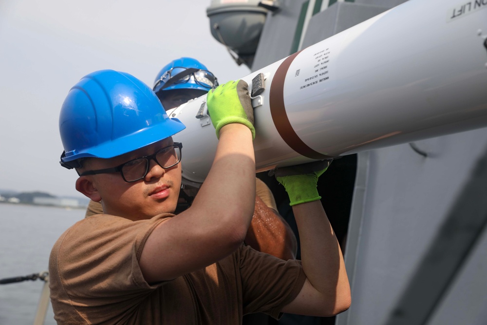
Depth check: which is nearer the camera, the green work glove at pixel 231,105 or the man wearing blue hard hat at pixel 265,210?
A) the green work glove
B) the man wearing blue hard hat
=> A)
Not the length, the width: how wide is the man wearing blue hard hat at pixel 265,210?
A) 0.84 meters
B) 0.47 meters
=> B)
Grasp planning: width of the blue hard hat at pixel 111,117?
A) 0.41 meters
B) 0.20 meters
=> B)
How far should the jaws open to grab the green work glove at pixel 231,105?
A) 0.18 meters
B) 0.09 meters
C) 0.04 meters
D) 0.02 meters
=> B)
In this picture, how far from the camera is the blue hard hat at pixel 111,117?
A) 2.90 meters
B) 0.28 meters
C) 0.62 meters
D) 1.34 meters
=> D)
Say the depth of the black eyeglasses at pixel 143,163.
A) 0.36 meters
B) 0.68 meters
C) 1.31 meters
=> C)
What distance is there between the black eyeglasses at pixel 143,163 and the blue hard hat at pixel 111,117?
A) 0.11 meters
B) 0.17 meters
C) 0.07 meters
=> A)
